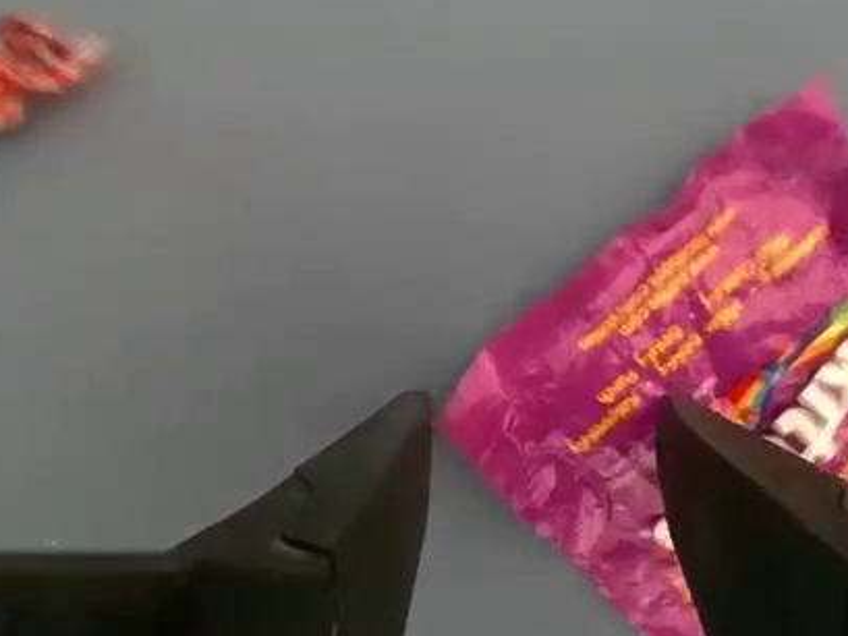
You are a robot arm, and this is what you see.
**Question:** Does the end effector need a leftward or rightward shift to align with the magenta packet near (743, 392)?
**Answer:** right

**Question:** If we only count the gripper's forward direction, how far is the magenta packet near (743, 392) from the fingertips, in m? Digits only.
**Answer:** 0.005

